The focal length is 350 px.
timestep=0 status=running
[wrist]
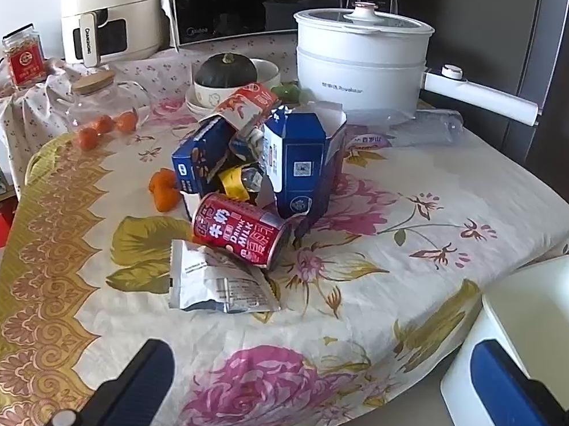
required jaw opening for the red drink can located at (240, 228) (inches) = 1.9
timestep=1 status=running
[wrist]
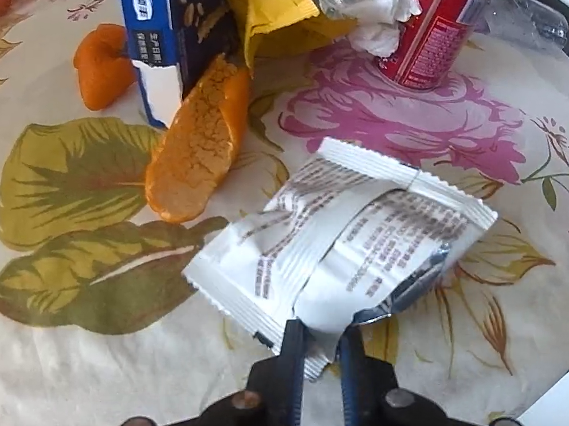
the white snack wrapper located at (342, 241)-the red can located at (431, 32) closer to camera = white snack wrapper
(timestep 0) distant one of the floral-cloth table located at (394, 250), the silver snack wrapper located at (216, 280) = floral-cloth table
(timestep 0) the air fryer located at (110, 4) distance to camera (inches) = 19.4
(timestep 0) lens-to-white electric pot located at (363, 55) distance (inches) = 18.0
